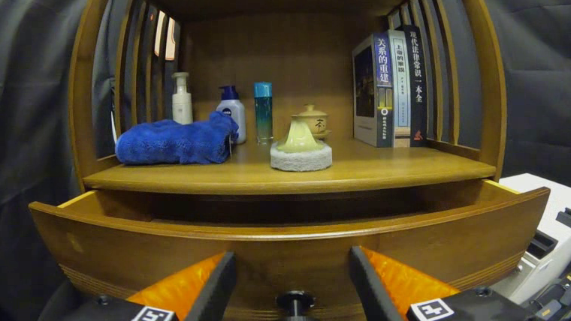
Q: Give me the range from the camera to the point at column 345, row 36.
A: 0.55 meters
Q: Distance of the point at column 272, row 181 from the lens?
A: 0.24 meters
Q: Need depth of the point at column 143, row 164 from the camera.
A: 0.33 meters
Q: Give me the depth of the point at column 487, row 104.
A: 0.23 meters
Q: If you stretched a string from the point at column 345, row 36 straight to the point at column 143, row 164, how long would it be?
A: 0.58 meters
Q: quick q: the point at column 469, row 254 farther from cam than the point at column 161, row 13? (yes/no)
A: No
